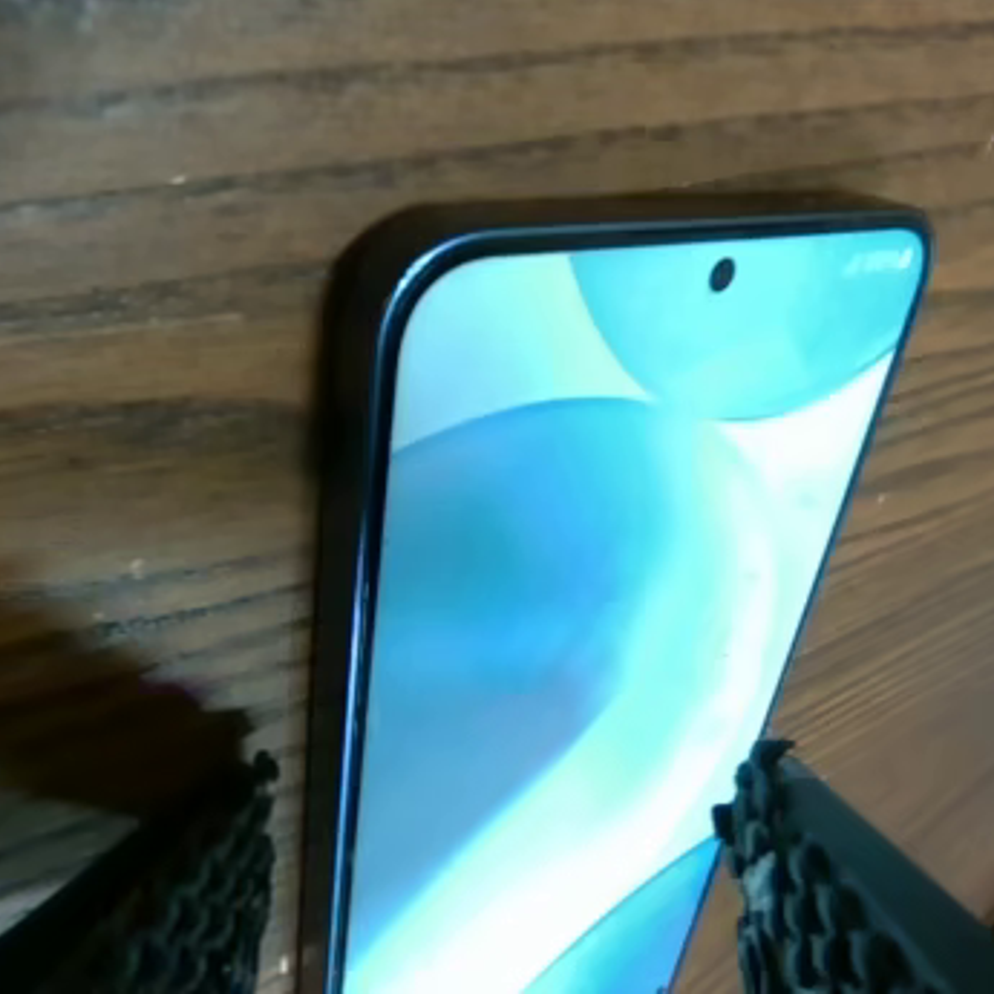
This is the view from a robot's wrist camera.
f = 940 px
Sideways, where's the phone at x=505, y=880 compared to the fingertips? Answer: right by 0.6 centimeters
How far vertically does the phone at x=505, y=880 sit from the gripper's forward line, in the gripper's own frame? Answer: down by 2.7 centimeters
